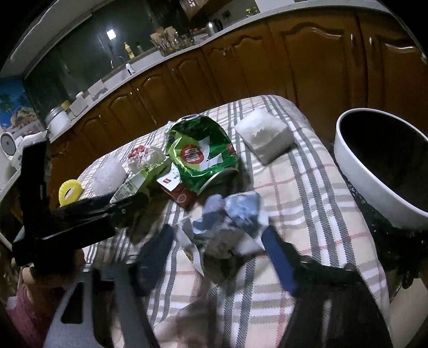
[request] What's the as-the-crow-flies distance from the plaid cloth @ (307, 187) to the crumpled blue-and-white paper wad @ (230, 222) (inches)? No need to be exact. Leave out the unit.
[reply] 3
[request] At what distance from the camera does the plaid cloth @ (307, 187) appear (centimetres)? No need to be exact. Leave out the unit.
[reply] 13
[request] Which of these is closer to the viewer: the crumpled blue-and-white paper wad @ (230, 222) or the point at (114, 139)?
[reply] crumpled blue-and-white paper wad @ (230, 222)
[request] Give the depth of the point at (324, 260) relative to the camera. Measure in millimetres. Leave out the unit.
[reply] 87
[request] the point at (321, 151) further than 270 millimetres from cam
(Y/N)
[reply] N
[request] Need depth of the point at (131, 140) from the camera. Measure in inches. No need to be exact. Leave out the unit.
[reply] 50
